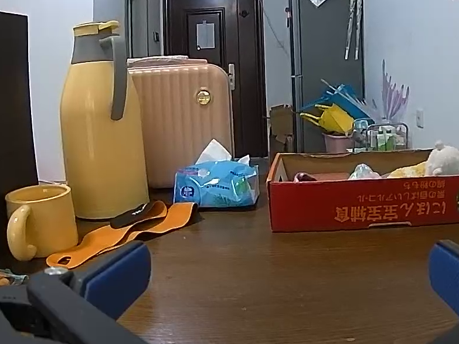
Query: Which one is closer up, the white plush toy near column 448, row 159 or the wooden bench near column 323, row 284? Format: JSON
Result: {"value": "wooden bench"}
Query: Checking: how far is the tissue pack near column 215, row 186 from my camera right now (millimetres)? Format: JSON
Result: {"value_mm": 678}
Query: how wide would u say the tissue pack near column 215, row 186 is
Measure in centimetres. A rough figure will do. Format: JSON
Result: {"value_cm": 8}
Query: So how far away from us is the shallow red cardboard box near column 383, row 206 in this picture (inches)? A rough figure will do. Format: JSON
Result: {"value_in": 22}
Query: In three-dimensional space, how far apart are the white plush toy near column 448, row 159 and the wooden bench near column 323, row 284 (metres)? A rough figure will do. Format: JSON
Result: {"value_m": 0.29}
